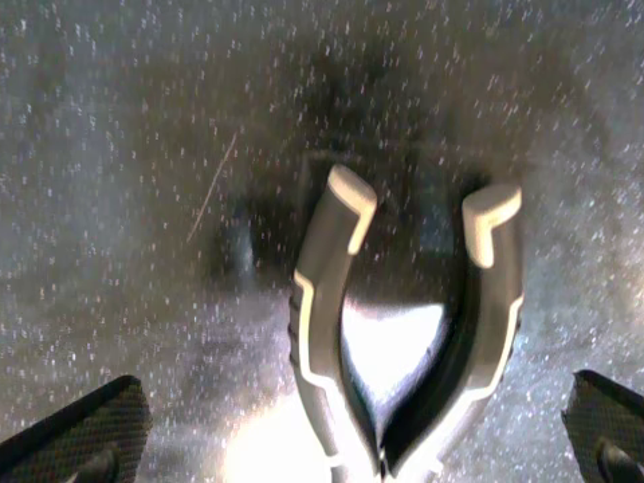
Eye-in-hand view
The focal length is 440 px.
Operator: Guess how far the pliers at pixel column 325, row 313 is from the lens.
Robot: 4.0 inches.
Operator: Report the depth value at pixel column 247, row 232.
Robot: 4.5 inches.
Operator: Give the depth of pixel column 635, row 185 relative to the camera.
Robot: 4.2 inches.
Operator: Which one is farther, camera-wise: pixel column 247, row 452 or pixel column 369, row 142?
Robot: Pixel column 247, row 452.
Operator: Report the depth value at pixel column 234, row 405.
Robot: 5.1 inches.
